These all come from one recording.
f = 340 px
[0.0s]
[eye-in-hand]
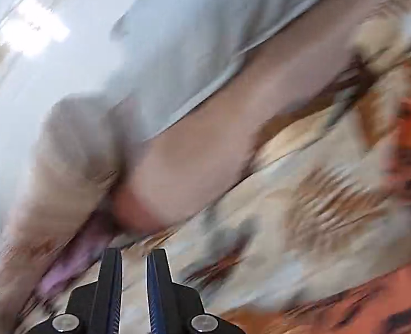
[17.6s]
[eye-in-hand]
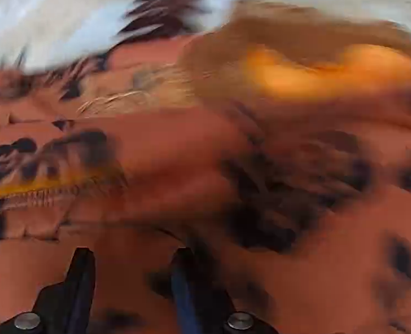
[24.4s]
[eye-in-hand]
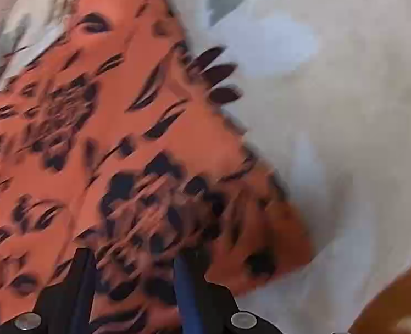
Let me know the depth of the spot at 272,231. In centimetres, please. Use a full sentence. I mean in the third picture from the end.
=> By my estimate, the spot at 272,231 is 43.3 centimetres from the camera.
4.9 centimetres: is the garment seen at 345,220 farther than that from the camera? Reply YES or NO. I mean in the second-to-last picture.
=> YES
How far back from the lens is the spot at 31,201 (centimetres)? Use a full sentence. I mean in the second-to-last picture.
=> The spot at 31,201 lies at roughly 14.3 centimetres from the camera.
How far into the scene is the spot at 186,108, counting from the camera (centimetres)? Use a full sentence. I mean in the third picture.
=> The estimated depth of the spot at 186,108 from the camera is 14.8 centimetres.
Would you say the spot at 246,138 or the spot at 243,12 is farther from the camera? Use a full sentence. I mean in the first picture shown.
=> As for the spot at 246,138 and the spot at 243,12, the farther away is the spot at 246,138.
